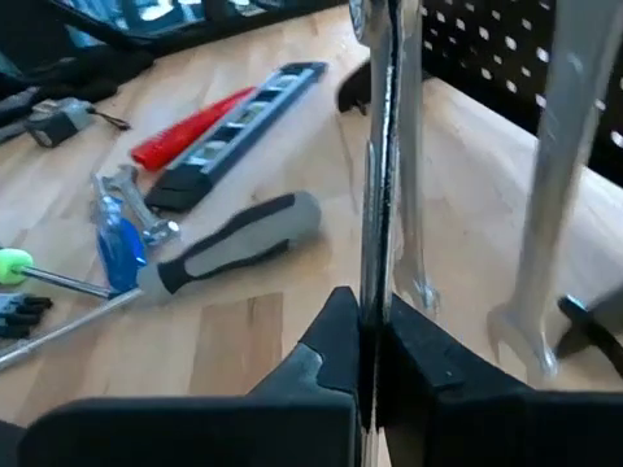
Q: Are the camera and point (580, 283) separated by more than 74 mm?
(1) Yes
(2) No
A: 1
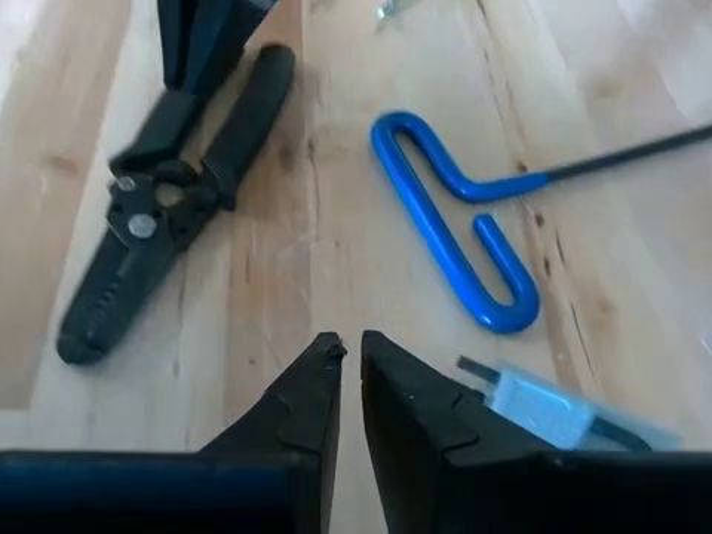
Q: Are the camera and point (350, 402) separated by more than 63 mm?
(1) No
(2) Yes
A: 2
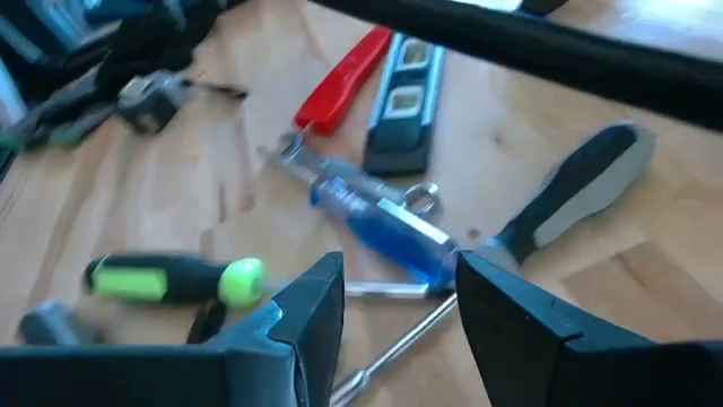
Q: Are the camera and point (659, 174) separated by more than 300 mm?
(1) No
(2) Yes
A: 1
